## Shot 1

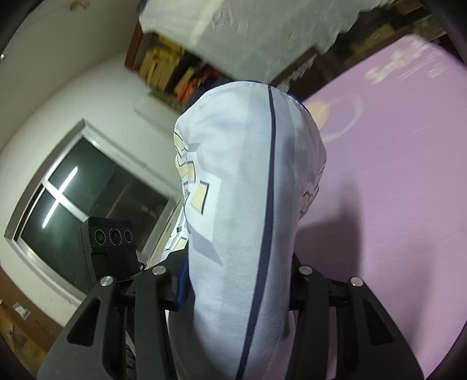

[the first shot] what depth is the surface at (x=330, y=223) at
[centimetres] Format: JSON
{"answer_cm": 23.9}
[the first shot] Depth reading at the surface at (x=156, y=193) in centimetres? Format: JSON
{"answer_cm": 135.6}
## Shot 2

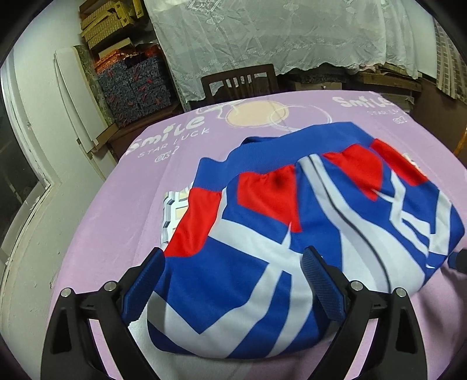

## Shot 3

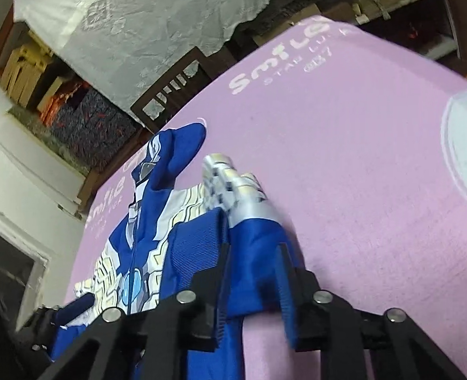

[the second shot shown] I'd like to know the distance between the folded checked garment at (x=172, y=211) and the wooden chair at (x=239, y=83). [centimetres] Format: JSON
{"answer_cm": 74.8}
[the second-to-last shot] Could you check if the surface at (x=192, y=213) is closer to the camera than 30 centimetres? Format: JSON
{"answer": true}
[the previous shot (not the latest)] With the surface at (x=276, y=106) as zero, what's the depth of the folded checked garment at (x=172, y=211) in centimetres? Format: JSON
{"answer_cm": -20.5}
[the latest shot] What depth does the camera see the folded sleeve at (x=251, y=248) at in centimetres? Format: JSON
{"answer_cm": 16.1}
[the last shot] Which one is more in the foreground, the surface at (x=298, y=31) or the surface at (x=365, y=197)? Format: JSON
{"answer": "surface at (x=365, y=197)"}
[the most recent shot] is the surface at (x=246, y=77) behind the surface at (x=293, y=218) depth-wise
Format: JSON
{"answer": true}
